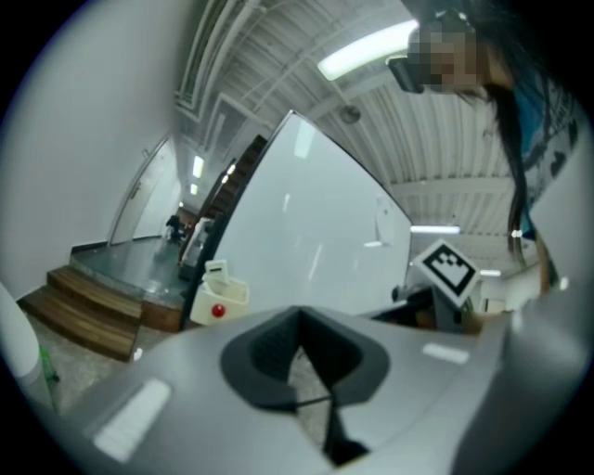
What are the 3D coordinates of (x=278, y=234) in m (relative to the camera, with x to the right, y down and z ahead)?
(-0.063, -0.007, 0.456)

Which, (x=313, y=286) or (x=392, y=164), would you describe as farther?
(x=392, y=164)

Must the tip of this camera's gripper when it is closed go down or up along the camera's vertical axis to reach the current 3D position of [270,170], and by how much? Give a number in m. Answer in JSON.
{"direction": "up", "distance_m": 0.285}

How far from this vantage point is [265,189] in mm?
446

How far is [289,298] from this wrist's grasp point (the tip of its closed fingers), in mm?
384

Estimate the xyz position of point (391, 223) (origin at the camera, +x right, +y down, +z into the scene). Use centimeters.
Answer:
(57.6, -8.3, 77.3)

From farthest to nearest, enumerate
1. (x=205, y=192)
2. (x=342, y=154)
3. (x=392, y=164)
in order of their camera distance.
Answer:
(x=205, y=192) → (x=392, y=164) → (x=342, y=154)

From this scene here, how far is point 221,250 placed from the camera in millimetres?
373

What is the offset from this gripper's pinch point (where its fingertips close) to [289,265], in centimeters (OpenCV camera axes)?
(-3.8, 4.6, 35.4)

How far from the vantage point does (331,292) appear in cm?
53.9

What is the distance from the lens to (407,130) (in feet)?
3.782

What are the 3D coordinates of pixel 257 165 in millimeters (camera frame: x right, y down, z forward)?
(-138, -242, 438)

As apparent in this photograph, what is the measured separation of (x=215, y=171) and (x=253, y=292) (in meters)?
3.476

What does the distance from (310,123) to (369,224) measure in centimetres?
57.2

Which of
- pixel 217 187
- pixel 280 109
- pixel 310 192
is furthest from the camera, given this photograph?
pixel 217 187

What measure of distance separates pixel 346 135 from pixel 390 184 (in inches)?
44.57

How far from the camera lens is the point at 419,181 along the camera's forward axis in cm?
172.1

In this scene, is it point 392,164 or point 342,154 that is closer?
point 342,154

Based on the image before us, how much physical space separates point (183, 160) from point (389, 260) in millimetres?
4279

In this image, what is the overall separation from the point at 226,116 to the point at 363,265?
2398 mm

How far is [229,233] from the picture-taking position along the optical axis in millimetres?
388

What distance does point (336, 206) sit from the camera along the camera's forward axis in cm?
57.5

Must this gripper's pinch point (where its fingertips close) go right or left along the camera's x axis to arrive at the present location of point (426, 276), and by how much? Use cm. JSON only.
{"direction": "right", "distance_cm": 11.6}

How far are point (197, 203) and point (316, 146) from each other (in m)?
3.896

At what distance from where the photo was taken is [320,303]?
0.513 metres

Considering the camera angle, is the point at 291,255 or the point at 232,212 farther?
the point at 291,255

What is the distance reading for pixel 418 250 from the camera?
376.5 centimetres
